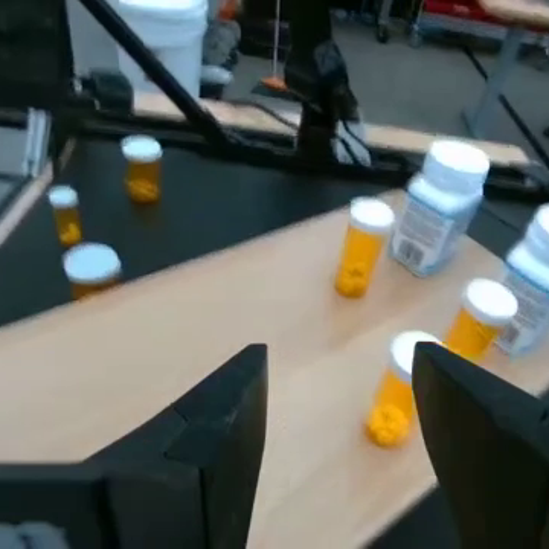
Q1. Turn the picture a full 360 degrees. Is the round white cap at column 92, row 261 now to the right or left of the white bottle at column 444, row 200?
A1. left

Q2. Pushing the white bottle at column 444, row 200 over toward the round white cap at column 92, row 261: right or left, camera view?
A2. left

